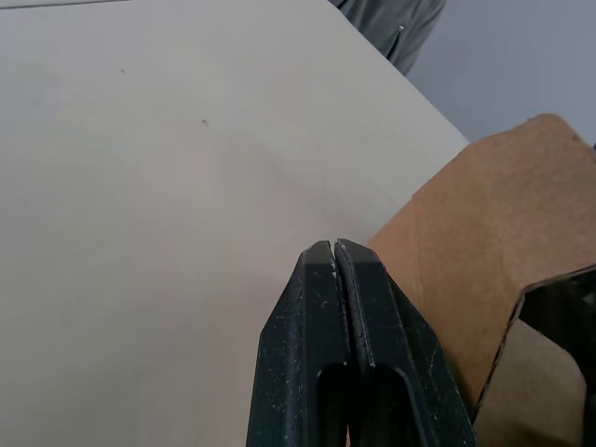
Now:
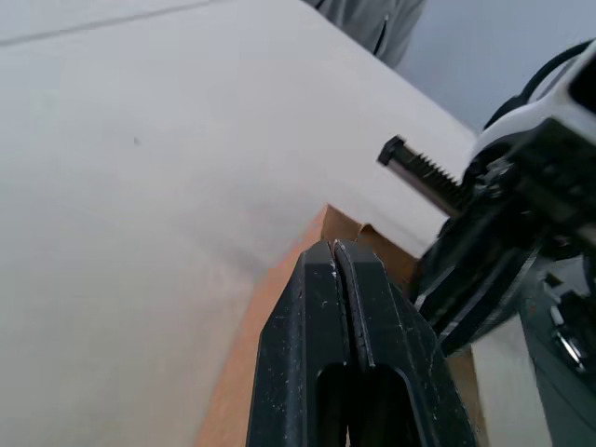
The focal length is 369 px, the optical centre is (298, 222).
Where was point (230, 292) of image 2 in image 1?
hidden
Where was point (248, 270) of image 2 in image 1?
hidden
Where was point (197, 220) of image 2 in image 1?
[271, 208]
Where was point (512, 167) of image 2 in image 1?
out of view
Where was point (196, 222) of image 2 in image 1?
[270, 210]
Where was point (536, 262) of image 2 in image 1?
out of view
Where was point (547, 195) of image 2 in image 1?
out of view
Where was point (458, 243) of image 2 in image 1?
moved
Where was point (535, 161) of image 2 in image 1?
out of view
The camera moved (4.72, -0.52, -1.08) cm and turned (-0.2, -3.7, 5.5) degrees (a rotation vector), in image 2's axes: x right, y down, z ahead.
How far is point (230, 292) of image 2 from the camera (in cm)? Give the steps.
Match in image 1: hidden, so can't triangulate
Depth by eye ≈ 16.5 cm
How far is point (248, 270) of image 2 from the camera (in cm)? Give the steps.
Match in image 1: hidden, so can't triangulate
Depth by eye ≈ 17.8 cm
